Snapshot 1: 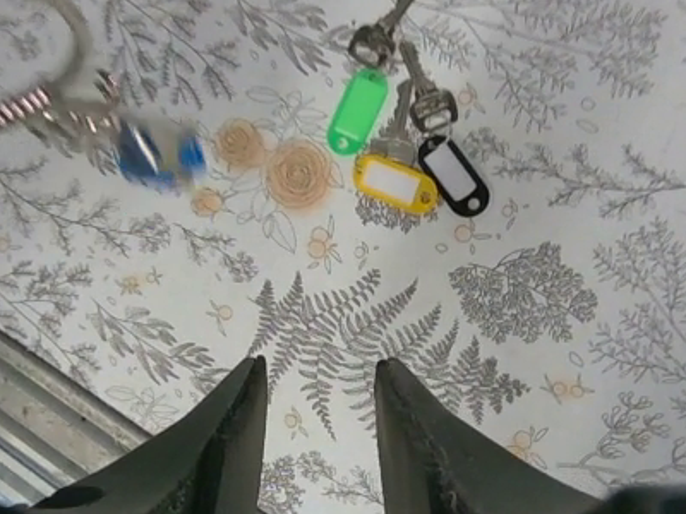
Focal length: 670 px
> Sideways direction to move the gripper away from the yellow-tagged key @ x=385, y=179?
left
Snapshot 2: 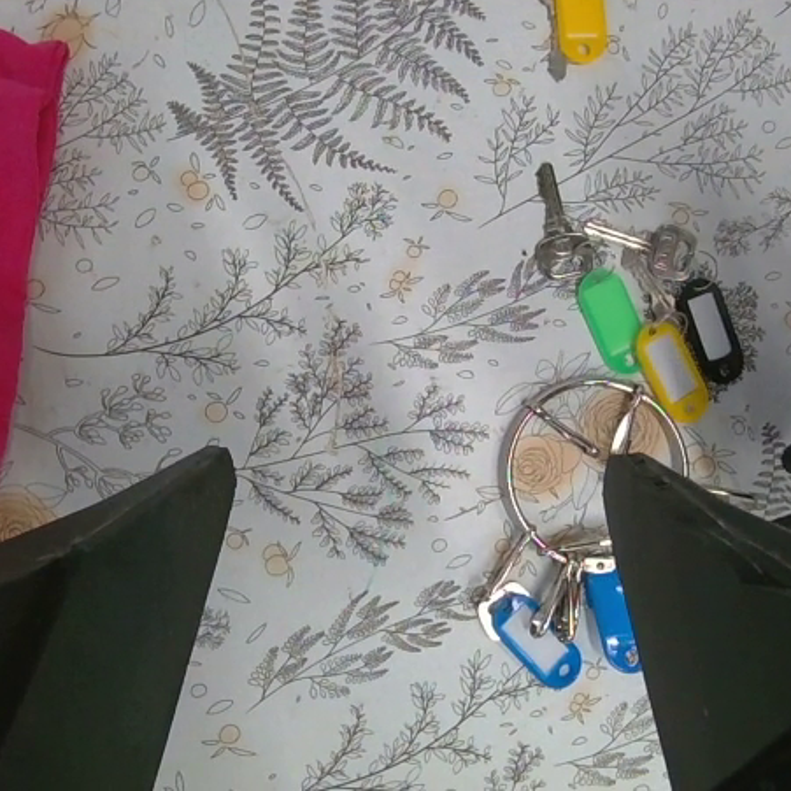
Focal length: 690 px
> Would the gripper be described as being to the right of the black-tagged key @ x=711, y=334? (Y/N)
N
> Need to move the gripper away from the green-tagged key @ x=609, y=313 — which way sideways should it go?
left
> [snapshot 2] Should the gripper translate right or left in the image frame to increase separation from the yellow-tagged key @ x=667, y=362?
left
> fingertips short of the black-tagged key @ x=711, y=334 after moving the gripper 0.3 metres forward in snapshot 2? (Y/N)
N
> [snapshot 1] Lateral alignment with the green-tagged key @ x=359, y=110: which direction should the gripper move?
right
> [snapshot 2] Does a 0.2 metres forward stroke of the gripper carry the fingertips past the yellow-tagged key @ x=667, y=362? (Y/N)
Y
